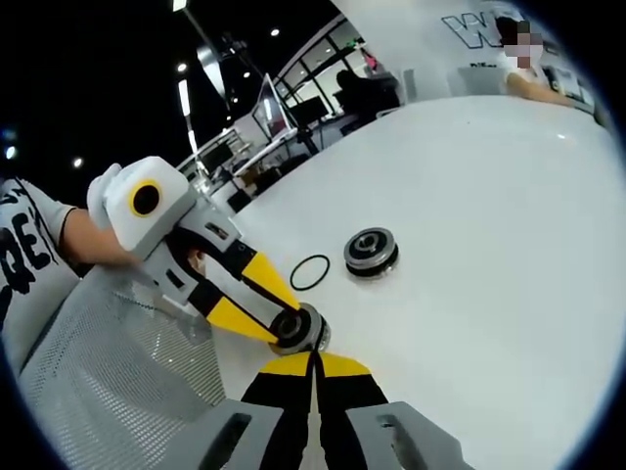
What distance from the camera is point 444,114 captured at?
1.361ft

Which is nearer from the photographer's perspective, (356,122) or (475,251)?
(475,251)

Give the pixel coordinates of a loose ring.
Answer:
[310, 273]

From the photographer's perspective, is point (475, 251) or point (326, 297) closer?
point (475, 251)

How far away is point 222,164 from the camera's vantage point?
9.758 feet

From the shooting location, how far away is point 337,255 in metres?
0.20

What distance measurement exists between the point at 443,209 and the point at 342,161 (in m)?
0.33

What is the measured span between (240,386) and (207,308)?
69mm

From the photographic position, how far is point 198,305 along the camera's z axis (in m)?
0.13

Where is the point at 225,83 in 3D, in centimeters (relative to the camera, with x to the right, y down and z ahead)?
(-30.9, -57.8, 49.5)

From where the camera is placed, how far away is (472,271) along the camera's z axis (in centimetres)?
10.8

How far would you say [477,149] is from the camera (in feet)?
0.69

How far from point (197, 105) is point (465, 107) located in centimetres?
395.0

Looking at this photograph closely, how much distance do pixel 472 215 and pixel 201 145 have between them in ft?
17.29

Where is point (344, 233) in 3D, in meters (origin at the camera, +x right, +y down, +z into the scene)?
(0.032, -0.018, 0.219)

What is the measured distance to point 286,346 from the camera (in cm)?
12.3

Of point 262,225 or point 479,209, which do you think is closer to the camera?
point 479,209

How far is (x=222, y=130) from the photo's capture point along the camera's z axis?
12.855ft
